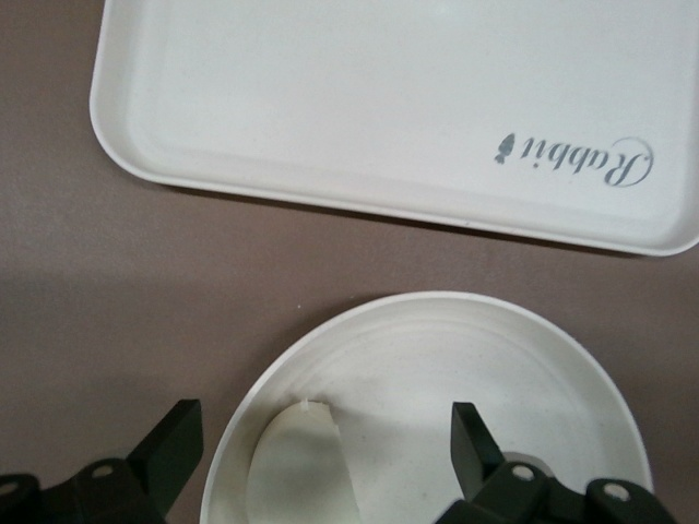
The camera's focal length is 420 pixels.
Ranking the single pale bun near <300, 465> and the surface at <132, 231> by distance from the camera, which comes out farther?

The surface at <132, 231>.

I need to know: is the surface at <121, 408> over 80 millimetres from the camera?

Yes.

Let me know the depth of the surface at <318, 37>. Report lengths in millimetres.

About 203 millimetres.

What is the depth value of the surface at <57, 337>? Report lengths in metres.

About 0.188 metres.

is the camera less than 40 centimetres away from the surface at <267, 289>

Yes.

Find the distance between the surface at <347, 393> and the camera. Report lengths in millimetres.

About 197 millimetres.

